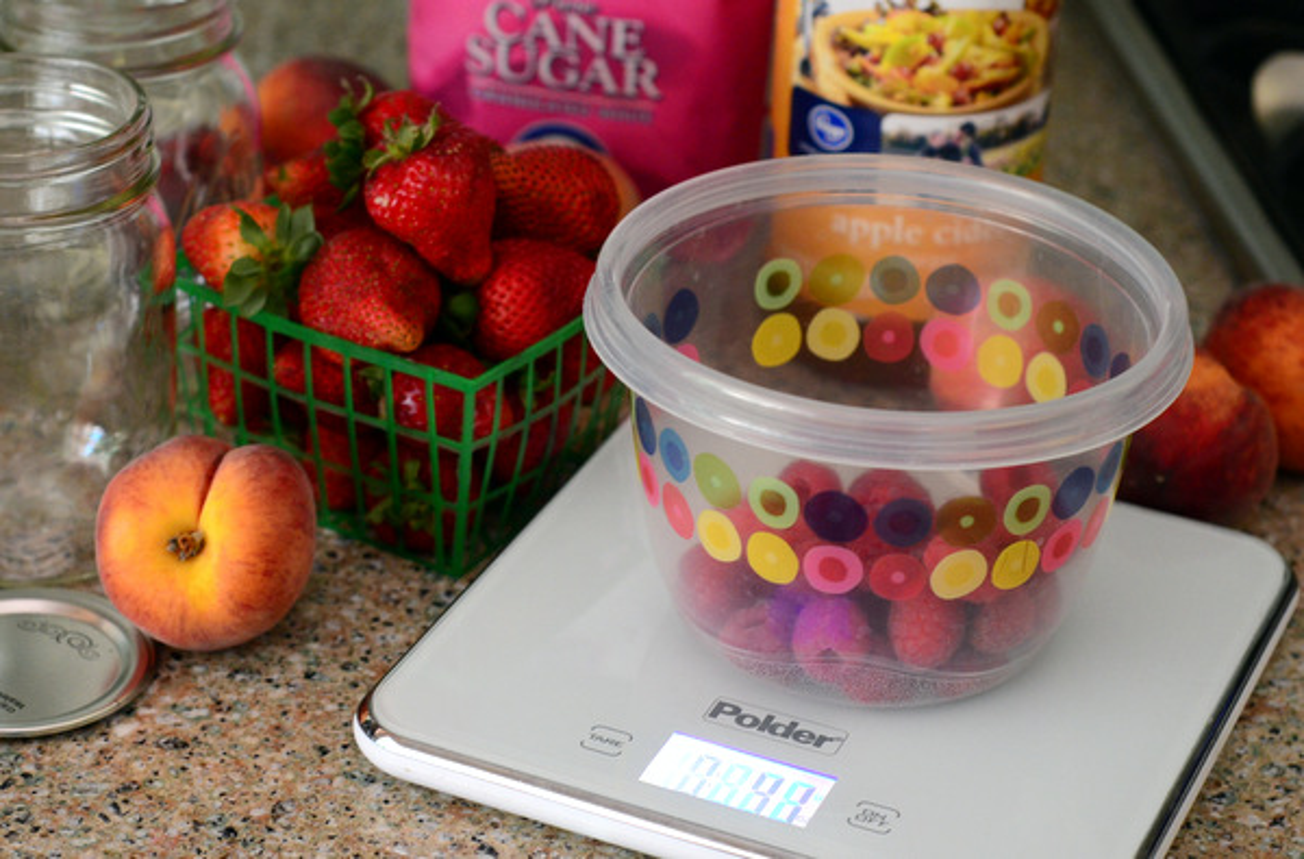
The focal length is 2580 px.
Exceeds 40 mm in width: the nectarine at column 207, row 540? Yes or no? Yes.
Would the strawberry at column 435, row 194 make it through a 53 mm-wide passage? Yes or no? Yes.
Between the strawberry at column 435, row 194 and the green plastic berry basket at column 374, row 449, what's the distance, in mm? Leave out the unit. 86
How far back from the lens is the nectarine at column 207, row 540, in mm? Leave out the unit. 725
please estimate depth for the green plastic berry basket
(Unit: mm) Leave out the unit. 790
